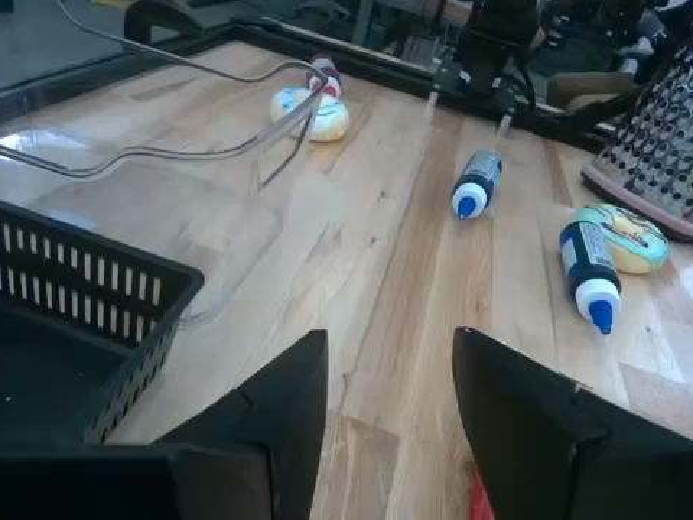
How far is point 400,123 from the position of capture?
1.905ft

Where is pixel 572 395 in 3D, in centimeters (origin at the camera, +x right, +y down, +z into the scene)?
(3.5, 2.1, 7.1)

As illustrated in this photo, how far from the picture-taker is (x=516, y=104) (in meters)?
0.677

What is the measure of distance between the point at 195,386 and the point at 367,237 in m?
0.179

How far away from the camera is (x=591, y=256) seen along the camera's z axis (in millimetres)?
347

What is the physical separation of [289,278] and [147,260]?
106mm

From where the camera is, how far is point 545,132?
673 mm

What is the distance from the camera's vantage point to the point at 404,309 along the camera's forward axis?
302mm

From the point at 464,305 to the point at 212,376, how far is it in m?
0.173

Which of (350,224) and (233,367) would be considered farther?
(350,224)

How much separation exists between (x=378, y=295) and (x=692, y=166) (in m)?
0.370

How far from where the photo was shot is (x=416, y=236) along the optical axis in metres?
0.376

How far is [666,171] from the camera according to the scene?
46.9 centimetres

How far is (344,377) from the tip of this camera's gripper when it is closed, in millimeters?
144

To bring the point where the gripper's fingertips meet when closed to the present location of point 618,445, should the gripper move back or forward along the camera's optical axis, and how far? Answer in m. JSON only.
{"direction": "back", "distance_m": 0.053}

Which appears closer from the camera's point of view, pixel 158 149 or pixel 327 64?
pixel 158 149

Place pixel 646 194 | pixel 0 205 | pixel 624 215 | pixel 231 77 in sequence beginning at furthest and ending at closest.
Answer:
1. pixel 231 77
2. pixel 646 194
3. pixel 624 215
4. pixel 0 205

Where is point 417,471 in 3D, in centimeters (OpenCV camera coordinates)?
(3.3, 9.7, 21.3)

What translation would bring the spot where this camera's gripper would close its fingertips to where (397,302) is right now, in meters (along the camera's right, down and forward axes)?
(0.022, 0.008, 0.196)

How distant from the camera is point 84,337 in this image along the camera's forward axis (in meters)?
0.231

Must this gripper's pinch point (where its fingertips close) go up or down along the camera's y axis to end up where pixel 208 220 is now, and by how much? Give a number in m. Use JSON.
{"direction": "up", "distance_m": 0.048}

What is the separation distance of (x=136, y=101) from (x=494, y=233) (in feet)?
1.189

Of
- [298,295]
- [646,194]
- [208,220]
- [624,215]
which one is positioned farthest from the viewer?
[646,194]

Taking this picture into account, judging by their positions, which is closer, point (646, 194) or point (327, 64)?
point (646, 194)

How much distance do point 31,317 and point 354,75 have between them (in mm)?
581

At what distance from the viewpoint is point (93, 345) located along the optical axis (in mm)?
228

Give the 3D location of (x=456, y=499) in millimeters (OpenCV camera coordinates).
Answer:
(49, 107, 206)
